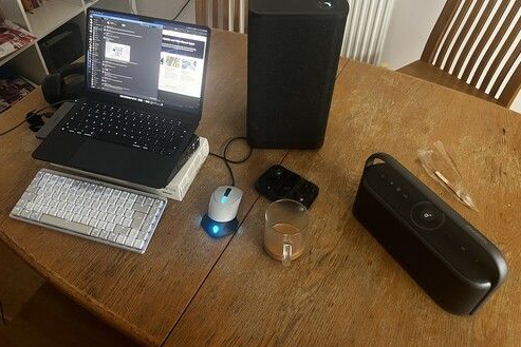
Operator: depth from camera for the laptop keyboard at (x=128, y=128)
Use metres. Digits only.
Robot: 1.371
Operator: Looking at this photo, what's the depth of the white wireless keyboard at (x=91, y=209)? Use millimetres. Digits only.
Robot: 1270
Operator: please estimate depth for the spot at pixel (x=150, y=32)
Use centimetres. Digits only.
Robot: 133.2
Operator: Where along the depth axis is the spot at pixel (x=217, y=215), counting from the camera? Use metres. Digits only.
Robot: 1.236
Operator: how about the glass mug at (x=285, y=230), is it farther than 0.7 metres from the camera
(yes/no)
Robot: yes
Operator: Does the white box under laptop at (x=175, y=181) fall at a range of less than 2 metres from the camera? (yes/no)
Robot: yes
